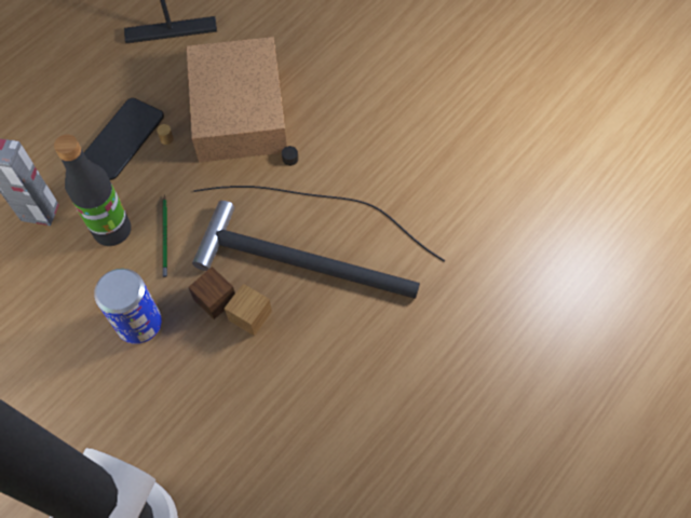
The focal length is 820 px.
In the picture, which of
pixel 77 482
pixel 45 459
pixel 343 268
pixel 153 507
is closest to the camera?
pixel 45 459

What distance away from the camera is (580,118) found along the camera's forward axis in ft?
4.46

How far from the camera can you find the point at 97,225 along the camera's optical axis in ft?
3.92

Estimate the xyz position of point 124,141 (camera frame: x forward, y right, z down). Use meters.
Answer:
(1.332, -0.358, -0.190)

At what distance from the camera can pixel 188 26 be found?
1.44 m

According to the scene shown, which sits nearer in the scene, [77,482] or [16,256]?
[77,482]

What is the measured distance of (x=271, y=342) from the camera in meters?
1.19

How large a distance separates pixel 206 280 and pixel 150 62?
1.508 feet

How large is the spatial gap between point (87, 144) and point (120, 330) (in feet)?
1.20

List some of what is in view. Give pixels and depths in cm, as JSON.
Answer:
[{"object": "cap", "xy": [289, 155], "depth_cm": 130.5}, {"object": "bottle", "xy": [92, 194], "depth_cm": 113.0}, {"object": "hammer", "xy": [292, 256], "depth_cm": 122.0}]

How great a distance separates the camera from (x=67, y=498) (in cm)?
81.2

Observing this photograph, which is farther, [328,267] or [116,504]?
[328,267]

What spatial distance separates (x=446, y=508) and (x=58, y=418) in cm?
54.3

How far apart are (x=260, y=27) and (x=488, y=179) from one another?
0.49 metres

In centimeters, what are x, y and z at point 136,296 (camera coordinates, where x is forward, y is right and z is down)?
(108.6, -27.6, 4.9)

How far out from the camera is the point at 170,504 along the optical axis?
3.454ft

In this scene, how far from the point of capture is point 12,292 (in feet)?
4.01

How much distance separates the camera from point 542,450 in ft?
3.65
